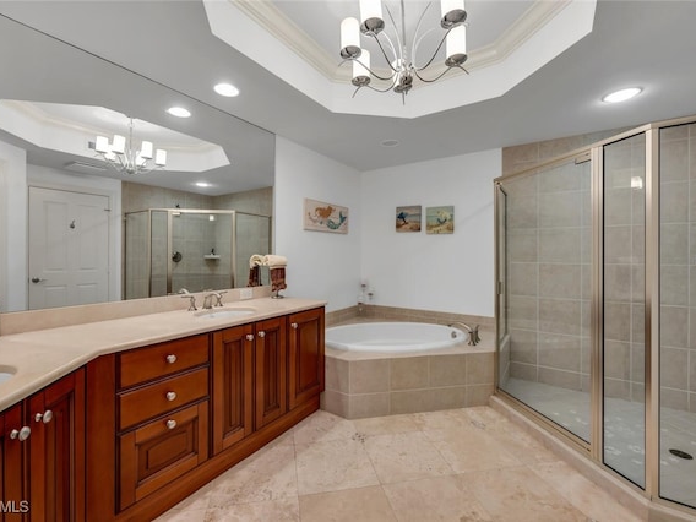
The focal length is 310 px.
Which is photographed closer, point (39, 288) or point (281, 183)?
point (39, 288)

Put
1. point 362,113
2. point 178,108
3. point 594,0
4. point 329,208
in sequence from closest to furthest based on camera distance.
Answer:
point 594,0, point 178,108, point 362,113, point 329,208

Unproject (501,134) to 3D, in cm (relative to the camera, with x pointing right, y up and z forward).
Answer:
(137, 114, 284)

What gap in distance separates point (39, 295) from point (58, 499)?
988 millimetres

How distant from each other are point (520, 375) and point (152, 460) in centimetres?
290

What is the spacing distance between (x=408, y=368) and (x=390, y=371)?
0.15m

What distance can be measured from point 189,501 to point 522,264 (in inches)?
123

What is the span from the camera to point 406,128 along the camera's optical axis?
2.68m

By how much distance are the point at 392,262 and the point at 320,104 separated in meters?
2.09

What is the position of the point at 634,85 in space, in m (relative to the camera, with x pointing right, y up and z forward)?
(1.85, 1.14, 2.09)

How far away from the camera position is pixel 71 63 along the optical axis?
158cm

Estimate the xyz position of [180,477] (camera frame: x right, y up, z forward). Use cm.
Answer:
(-81, -104, 147)

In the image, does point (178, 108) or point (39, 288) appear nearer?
point (39, 288)

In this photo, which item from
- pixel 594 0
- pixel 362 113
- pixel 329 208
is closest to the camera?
pixel 594 0

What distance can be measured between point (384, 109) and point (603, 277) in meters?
1.86

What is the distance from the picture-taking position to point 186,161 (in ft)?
7.00

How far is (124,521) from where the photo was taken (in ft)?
4.14

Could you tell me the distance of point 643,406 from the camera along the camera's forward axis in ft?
5.54

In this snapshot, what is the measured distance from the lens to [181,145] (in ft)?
6.85

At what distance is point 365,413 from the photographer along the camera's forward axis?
2419 mm

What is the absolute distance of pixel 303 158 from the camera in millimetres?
3075

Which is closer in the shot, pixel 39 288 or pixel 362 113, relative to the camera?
pixel 39 288

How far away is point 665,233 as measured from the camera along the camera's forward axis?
2.27 metres
